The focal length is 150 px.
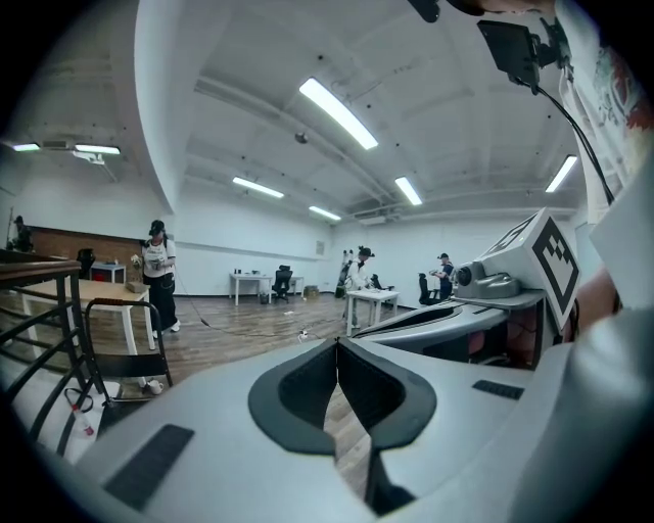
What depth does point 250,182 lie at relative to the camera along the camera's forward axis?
302.2 centimetres

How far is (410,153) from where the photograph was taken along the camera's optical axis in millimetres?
2723

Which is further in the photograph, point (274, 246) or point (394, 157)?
point (274, 246)

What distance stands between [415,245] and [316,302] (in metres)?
3.55

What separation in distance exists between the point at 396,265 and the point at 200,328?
512.2cm

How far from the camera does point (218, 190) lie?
371.1 cm

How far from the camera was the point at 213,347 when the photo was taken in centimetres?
154.2

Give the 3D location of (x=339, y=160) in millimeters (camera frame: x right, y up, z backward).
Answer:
(175, 2200, -3045)

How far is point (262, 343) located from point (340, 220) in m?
5.50

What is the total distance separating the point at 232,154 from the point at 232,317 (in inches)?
139.94

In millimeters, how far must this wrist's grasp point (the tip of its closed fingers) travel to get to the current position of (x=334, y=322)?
3266

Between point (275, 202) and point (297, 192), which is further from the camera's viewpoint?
point (275, 202)

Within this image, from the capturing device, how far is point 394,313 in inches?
108.05

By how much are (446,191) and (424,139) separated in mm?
1981

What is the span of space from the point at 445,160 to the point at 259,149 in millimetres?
4110

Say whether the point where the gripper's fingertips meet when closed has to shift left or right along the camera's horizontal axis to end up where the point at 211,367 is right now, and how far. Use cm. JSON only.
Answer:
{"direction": "left", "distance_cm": 125.8}

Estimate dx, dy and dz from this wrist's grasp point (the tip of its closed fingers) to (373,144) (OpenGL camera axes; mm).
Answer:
(567, 1670, -1700)

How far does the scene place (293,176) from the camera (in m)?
3.77

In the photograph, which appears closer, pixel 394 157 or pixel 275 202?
pixel 394 157

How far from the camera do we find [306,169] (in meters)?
3.47

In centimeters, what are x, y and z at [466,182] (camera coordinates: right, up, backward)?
(362.1, 213.3, -312.5)

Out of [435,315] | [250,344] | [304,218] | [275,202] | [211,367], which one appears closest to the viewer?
[435,315]

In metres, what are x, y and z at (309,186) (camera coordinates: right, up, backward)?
(-0.662, 2.203, -4.267)

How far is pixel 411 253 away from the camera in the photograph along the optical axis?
445.3 centimetres

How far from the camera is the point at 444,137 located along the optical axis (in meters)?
2.09

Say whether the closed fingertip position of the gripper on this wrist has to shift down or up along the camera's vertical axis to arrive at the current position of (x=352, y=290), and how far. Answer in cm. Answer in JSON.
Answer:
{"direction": "down", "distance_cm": 48.2}

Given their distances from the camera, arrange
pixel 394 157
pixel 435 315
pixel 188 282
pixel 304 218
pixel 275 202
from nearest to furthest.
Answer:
pixel 435 315 → pixel 394 157 → pixel 188 282 → pixel 275 202 → pixel 304 218
